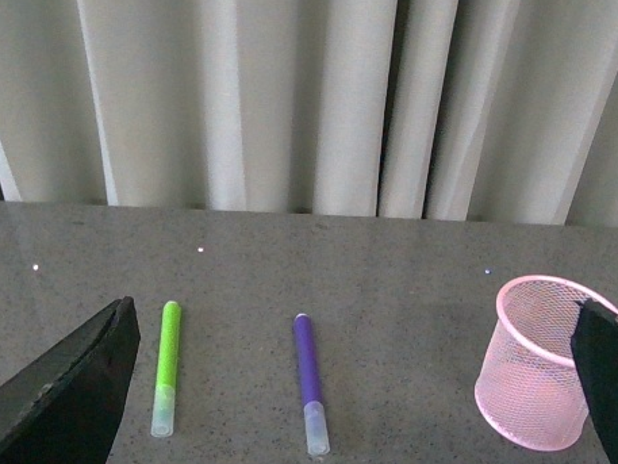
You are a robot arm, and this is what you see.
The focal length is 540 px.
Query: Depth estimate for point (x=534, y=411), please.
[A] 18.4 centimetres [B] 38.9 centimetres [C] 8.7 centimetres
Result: [B] 38.9 centimetres
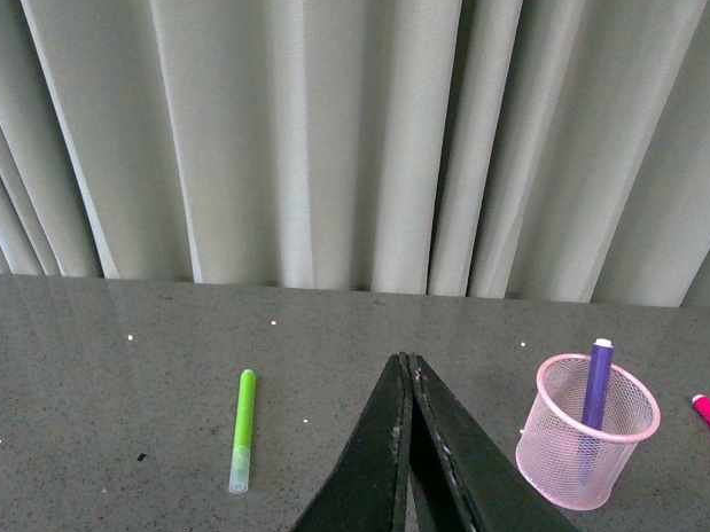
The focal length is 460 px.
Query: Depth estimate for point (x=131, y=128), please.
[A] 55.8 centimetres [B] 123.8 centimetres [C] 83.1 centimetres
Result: [A] 55.8 centimetres
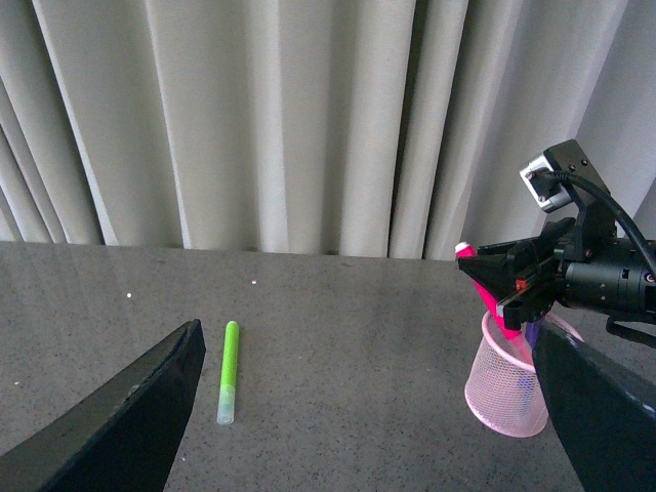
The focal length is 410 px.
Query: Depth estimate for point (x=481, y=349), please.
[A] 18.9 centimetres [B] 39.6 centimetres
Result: [B] 39.6 centimetres
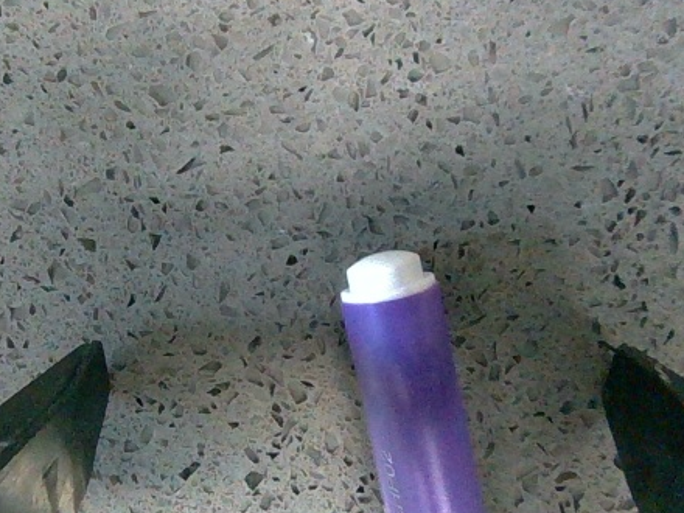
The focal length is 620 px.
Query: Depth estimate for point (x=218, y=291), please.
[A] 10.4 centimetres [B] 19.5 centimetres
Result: [A] 10.4 centimetres
